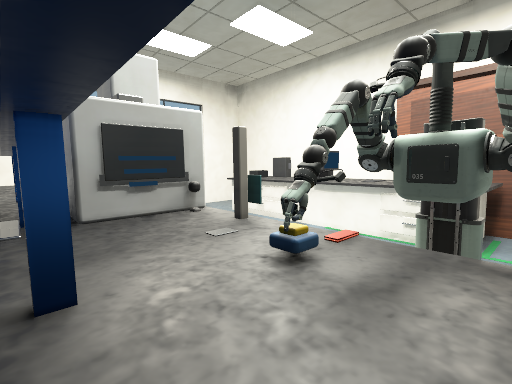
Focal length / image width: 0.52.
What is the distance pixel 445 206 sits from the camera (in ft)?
3.379

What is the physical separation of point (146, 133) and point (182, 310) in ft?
3.380

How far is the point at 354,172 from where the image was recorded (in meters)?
5.619

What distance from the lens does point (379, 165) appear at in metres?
1.035

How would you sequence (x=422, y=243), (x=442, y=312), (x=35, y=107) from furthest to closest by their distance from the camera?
(x=422, y=243) > (x=442, y=312) > (x=35, y=107)

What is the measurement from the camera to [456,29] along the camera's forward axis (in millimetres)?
4189

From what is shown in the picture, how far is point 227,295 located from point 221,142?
769.3 cm

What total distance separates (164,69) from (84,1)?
24.522ft

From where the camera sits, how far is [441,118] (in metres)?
0.898

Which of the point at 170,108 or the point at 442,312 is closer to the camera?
the point at 442,312

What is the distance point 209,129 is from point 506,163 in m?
7.384

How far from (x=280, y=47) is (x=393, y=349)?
605.8cm

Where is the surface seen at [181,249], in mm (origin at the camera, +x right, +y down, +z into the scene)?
(-217, 167, 798)

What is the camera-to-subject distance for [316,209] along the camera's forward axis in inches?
184.81

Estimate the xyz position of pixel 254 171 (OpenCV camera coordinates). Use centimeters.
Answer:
(-3.4, -46.5, 622.8)

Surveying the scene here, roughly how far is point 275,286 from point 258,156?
287.37 inches

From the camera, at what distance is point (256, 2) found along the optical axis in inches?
156.86

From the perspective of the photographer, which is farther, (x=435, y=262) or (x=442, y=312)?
(x=435, y=262)

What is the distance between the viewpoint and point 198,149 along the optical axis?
58.62 inches

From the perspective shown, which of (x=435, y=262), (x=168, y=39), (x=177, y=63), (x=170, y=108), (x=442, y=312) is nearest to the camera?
(x=442, y=312)

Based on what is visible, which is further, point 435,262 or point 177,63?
point 177,63

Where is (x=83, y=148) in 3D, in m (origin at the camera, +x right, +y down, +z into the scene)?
(-0.713, -0.180, 1.135)

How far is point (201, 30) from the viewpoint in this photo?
478.6 centimetres
